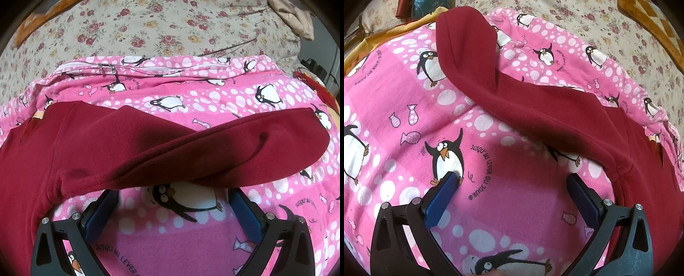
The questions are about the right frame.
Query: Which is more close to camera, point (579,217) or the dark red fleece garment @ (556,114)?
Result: point (579,217)
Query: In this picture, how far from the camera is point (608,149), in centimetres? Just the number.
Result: 10.1
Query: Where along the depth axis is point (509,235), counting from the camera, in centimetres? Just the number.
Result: 7.2
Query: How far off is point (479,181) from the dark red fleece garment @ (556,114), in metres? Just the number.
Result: 0.111
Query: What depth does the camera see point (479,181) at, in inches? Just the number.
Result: 4.0
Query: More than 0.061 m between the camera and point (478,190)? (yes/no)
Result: Yes.
